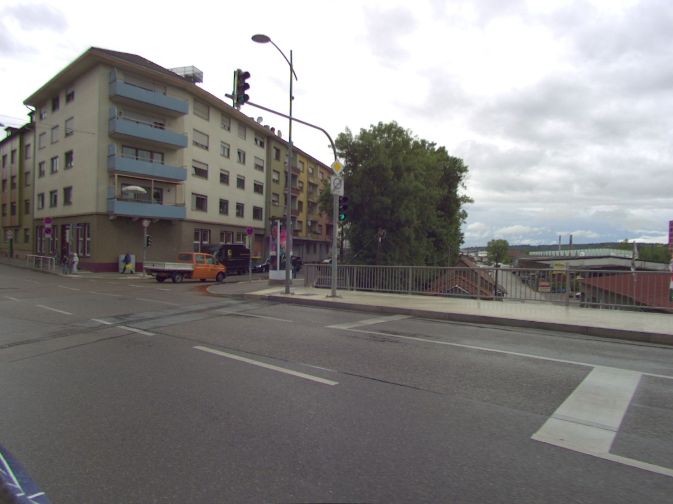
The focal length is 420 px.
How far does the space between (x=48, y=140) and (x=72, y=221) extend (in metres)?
11.2

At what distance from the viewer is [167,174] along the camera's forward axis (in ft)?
119

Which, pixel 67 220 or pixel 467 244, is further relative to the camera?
pixel 67 220

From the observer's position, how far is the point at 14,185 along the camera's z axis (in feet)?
160

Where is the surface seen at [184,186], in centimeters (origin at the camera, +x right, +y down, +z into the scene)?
(-1311, -551, 3609)

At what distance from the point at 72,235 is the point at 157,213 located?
678 cm

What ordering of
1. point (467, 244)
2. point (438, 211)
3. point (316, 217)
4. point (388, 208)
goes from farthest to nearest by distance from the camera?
point (316, 217), point (438, 211), point (388, 208), point (467, 244)

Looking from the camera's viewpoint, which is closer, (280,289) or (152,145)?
(280,289)

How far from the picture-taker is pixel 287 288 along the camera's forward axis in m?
21.5

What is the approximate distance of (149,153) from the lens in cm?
3338

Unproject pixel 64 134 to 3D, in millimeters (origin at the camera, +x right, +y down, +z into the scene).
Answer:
(-24360, -10264, 37515)

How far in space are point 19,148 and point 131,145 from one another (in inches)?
982

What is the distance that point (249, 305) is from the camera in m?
28.5

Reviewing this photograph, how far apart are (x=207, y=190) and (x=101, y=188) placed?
10.3 m

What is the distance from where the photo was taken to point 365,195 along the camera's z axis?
3424 centimetres

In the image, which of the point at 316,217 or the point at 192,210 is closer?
the point at 192,210

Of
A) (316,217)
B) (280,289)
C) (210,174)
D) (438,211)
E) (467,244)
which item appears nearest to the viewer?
(467,244)

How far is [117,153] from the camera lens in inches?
1305

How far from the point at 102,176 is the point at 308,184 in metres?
35.3

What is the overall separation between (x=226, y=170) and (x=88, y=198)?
1405 centimetres

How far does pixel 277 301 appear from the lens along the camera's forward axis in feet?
69.8

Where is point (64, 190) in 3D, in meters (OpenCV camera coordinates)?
(-24.14, -5.31, 37.16)

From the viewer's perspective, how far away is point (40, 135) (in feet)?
140
